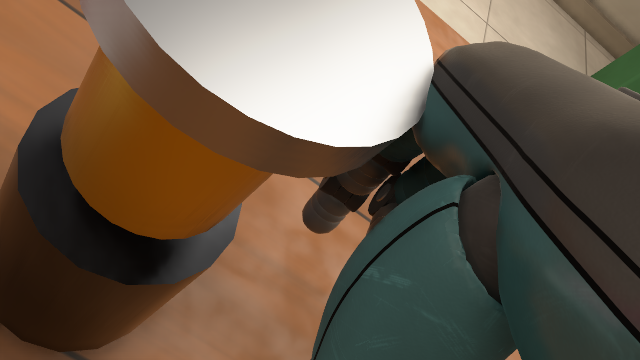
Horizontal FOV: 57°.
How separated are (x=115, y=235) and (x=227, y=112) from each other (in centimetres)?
8.7

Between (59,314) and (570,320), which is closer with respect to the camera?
(570,320)

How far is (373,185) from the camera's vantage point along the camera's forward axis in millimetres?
190

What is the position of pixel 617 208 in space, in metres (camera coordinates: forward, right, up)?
(0.066, 0.033, -0.003)

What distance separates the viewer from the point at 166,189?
13.5 centimetres

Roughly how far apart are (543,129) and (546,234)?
0.76 inches

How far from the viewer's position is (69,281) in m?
0.163

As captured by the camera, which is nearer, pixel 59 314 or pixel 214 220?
pixel 214 220

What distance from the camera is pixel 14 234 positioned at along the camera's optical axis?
167 mm

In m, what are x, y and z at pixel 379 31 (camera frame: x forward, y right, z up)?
(0.127, 0.013, 0.032)

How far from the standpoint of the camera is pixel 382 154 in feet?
0.571

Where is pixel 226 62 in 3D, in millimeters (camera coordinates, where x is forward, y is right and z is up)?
(97, -15, 19)

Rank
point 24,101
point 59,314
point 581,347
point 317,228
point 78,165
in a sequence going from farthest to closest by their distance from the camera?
point 24,101 → point 317,228 → point 59,314 → point 78,165 → point 581,347

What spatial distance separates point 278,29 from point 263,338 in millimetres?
183

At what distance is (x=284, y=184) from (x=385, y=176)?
130mm

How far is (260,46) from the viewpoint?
10.3 cm

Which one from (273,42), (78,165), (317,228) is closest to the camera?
(273,42)

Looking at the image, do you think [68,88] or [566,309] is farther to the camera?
[68,88]

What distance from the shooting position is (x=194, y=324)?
0.248 m

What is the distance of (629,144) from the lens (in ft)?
0.231

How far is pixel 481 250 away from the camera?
0.086m

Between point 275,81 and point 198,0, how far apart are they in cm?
1.9
